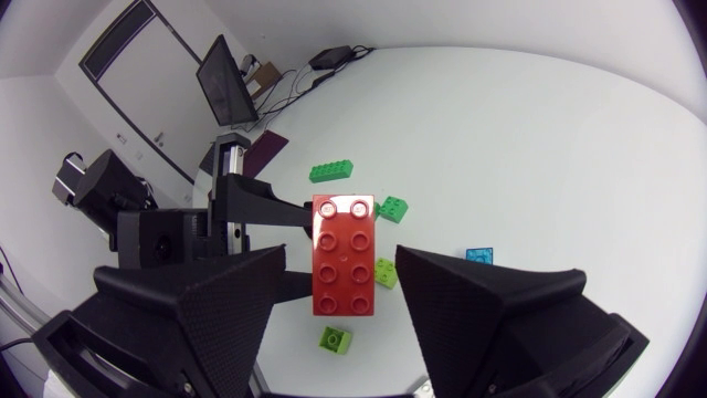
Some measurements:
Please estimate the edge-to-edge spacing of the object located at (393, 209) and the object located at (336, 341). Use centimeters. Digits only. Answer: 16.8
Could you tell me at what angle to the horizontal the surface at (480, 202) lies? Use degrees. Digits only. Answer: 0
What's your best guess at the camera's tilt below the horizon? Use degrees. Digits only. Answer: 42
